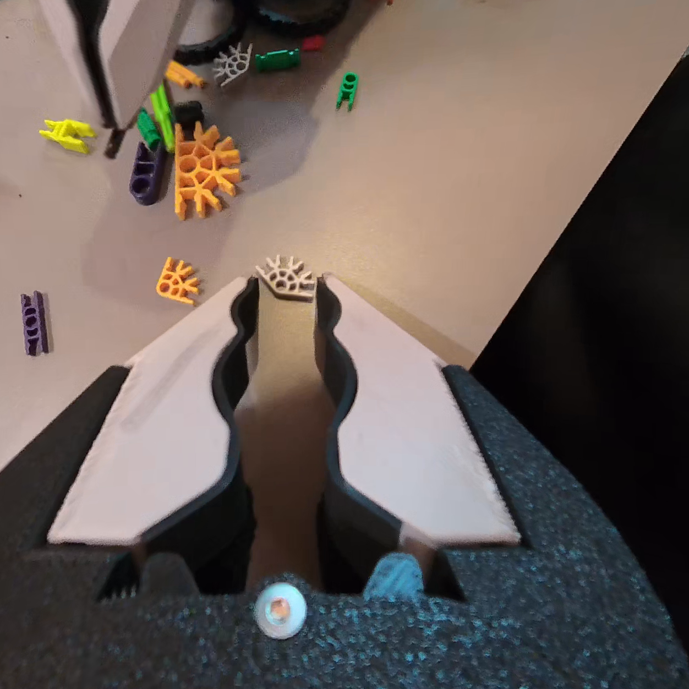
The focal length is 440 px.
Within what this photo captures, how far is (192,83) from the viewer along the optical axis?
168mm

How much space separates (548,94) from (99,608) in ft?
0.690

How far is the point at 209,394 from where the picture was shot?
0.085 m

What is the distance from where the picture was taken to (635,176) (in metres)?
0.170

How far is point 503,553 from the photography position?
66mm

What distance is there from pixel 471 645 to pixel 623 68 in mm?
214

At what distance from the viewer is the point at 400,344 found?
10.4 cm

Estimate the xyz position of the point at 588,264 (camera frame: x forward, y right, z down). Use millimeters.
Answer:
(165, 82, -28)

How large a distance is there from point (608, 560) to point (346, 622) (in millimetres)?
38

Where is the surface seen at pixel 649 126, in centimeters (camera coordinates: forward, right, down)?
(17.9, 11.1, -8.2)

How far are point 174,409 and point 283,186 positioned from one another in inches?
4.30

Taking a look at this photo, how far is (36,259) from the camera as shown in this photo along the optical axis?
14.9cm

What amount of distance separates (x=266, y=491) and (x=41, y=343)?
0.300 ft

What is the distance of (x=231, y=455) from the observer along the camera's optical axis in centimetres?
7.4

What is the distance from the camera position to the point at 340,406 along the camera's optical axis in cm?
10.7

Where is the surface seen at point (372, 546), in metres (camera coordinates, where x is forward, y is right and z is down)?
(0.073, 0.004, 0.032)

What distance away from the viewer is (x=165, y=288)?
15.0cm
